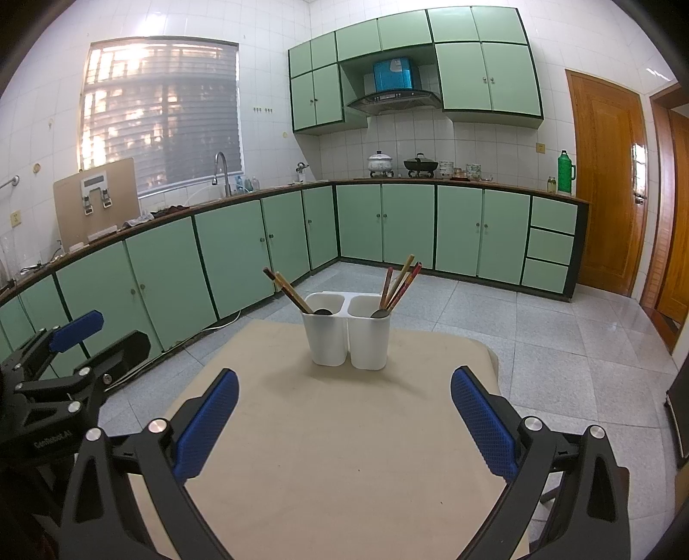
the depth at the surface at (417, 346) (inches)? It's about 20.5 inches away.
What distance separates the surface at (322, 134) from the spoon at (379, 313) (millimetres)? I get 2932 millimetres.
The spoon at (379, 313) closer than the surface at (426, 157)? Yes
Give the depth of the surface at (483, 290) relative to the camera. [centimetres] 182.9 centimetres from the camera.
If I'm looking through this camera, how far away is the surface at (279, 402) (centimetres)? Approximately 41.1 centimetres.
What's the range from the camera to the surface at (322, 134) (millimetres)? That's 2652 millimetres.
